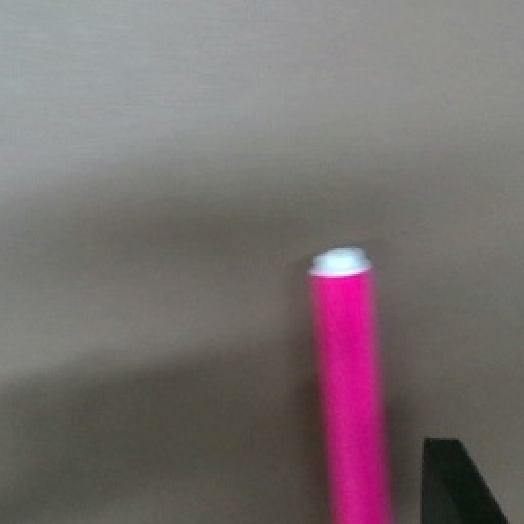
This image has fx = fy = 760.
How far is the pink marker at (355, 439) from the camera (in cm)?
23.1
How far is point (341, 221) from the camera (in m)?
0.223
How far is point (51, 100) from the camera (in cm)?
20.9
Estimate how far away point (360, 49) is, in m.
0.220
